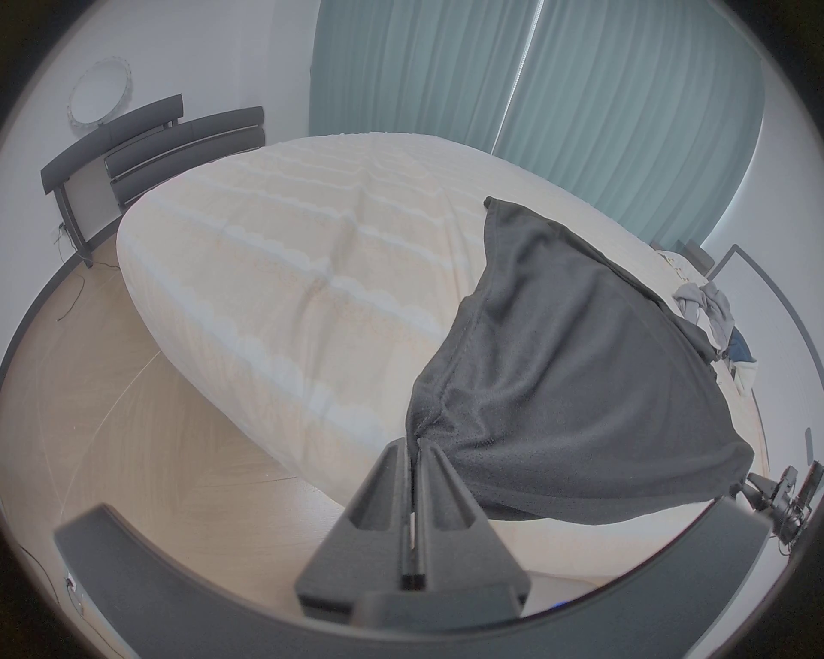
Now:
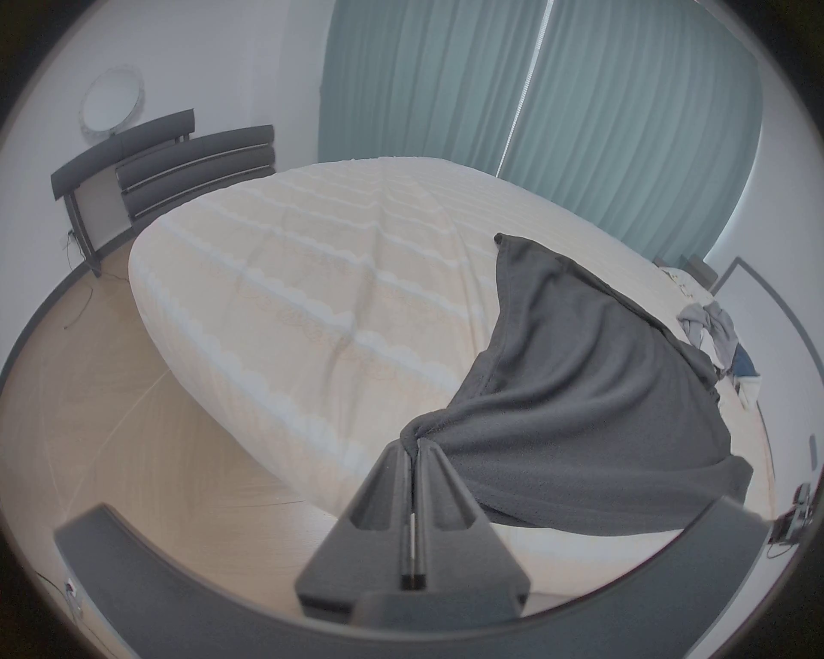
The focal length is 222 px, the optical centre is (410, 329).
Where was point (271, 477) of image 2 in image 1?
[260, 454]
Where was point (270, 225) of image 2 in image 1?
[253, 190]
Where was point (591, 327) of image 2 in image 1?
[582, 283]
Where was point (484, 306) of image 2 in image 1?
[469, 257]
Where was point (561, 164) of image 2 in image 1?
[557, 145]
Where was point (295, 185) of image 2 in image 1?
[282, 156]
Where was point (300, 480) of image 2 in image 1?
[267, 431]
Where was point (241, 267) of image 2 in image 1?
[222, 225]
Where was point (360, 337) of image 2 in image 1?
[336, 281]
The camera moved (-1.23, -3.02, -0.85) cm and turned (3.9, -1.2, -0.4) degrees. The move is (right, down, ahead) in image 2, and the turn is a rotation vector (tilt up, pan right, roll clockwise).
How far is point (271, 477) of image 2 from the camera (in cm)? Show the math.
In image 1: (260, 454)
Lens distortion: too large to triangulate
Depth ≈ 39.0 cm
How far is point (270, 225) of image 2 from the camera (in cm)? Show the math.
In image 1: (253, 190)
Lens distortion: too large to triangulate
Depth ≈ 24.8 cm
